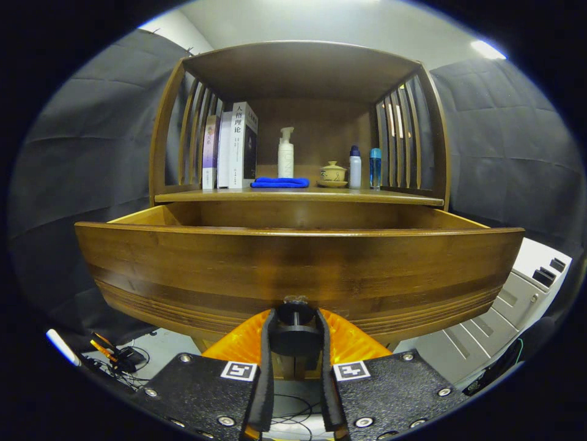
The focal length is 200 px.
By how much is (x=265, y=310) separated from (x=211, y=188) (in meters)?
0.410

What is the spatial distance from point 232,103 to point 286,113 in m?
0.204

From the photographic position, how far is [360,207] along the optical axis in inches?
17.37

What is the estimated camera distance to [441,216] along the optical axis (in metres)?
0.275

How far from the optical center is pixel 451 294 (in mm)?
149

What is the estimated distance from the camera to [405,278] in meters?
0.144

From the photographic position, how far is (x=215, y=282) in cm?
14.7

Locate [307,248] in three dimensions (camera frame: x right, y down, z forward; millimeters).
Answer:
(10, 23, 140)

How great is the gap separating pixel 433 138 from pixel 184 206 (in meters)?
0.538

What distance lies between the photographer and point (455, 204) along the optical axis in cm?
86.1

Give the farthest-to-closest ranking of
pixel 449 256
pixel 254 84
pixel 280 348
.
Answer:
pixel 254 84, pixel 449 256, pixel 280 348

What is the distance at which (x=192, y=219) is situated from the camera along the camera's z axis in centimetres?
41.2

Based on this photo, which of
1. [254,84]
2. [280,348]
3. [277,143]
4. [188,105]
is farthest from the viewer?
[277,143]

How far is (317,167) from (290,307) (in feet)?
1.866

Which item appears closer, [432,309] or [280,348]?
[280,348]

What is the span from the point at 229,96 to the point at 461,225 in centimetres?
74.1

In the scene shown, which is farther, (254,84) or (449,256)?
(254,84)

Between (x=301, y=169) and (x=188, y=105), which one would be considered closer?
(x=188, y=105)

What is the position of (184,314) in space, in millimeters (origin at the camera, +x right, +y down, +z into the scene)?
(-104, 101, 149)

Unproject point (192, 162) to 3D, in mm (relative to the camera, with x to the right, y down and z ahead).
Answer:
(-252, -170, 440)

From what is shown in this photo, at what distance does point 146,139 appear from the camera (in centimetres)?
74.9

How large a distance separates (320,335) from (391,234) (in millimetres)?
97

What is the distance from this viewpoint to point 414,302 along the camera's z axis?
150 millimetres
